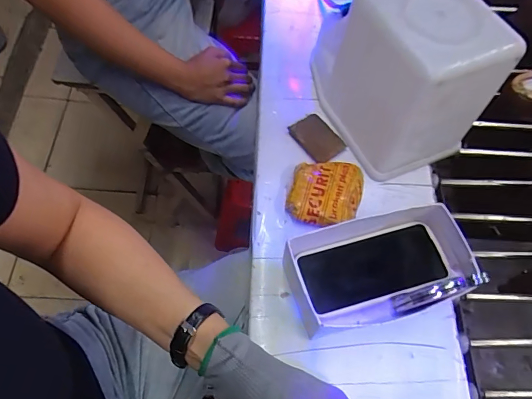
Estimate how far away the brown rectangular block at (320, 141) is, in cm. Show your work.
Edge pixels: (298, 120), (334, 158)
Real span ≈ 7.2 cm
Span in pixels = √((334 - 298)² + (158 - 120)²) = 52 px
Focal length ≈ 390 px
Distance = focal length · real span / span in pixels = 390 · 7.2 / 52 = 54.0 cm
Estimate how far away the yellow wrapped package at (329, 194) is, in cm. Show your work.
Edge pixels: (287, 195), (362, 195)
Real span ≈ 9.4 cm
Span in pixels = 362 - 287 = 75 px
Distance = focal length · real span / span in pixels = 390 · 9.4 / 75 = 48.9 cm
